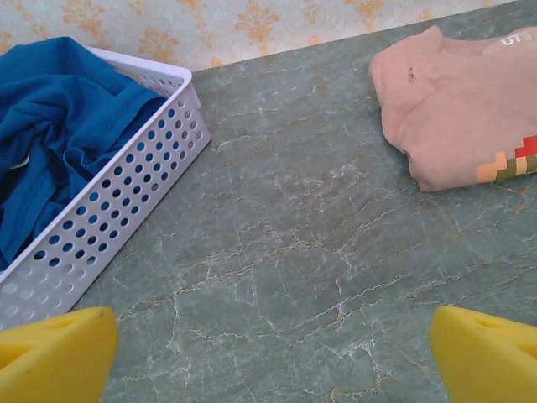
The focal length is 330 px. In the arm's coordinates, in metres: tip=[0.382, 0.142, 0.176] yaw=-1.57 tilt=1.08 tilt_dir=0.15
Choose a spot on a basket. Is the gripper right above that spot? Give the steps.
Basket: pixel (51, 274)
Going straight down, the gripper lands at: (333, 381)
Offset right in the picture ≈ -0.215 m
Offset up in the picture ≈ 0.074 m
Picture right, in the arm's axes = (cos(yaw), sin(yaw)) = (cos(-1.57), sin(-1.57)) = (0.001, -1.000)
Picture up, in the arm's axes = (-sin(yaw), cos(yaw)) = (1.000, 0.001)
Move = offset right × picture right + offset up × picture up = -0.215 × (0.001, -1.000) + 0.074 × (1.000, 0.001) = (0.074, 0.215) m
Target = tip + move = (0.382, 0.142) + (0.074, 0.215) = (0.456, 0.357) m
Length of the move = √(0.074² + 0.215²) = 0.227 m
Lined up (within 0.02 m)? 0.227 ≥ 0.02, so no
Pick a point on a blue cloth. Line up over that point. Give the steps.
Blue cloth: pixel (71, 111)
Going straight down, the gripper lands at: (333, 381)
Offset right in the picture ≈ -0.241 m
Offset up in the picture ≈ 0.246 m
Picture right, in the arm's axes = (cos(yaw), sin(yaw)) = (cos(-1.57), sin(-1.57)) = (0.001, -1.000)
Picture up, in the arm's axes = (-sin(yaw), cos(yaw)) = (1.000, 0.001)
Move = offset right × picture right + offset up × picture up = -0.241 × (0.001, -1.000) + 0.246 × (1.000, 0.001) = (0.246, 0.241) m
Target = tip + move = (0.382, 0.142) + (0.246, 0.241) = (0.628, 0.383) m
Length of the move = √(0.246² + 0.241²) = 0.344 m
Lined up before the move (within 0.02 m)? 0.344 ≥ 0.02, so no
